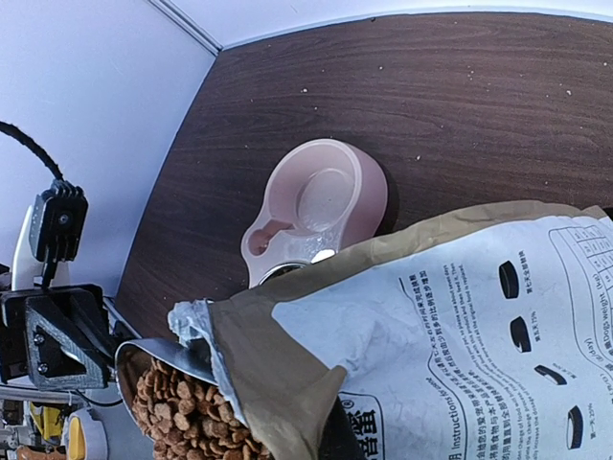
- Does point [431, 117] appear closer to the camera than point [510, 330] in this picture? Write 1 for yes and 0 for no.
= 0
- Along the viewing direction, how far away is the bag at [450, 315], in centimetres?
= 13.6
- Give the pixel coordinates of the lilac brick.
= not in this picture
